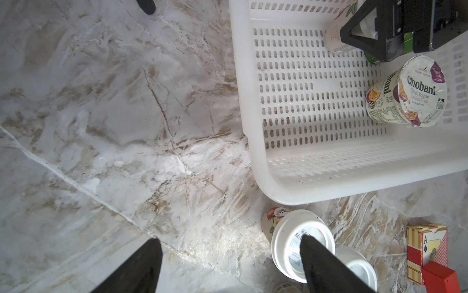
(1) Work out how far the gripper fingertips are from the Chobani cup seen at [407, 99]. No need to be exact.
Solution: ~0.29 m.
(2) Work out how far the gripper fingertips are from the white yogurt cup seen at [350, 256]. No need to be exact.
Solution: ~0.18 m.
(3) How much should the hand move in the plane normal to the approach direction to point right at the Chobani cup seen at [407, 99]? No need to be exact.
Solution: 0.24 m to the right, 0.05 m up.
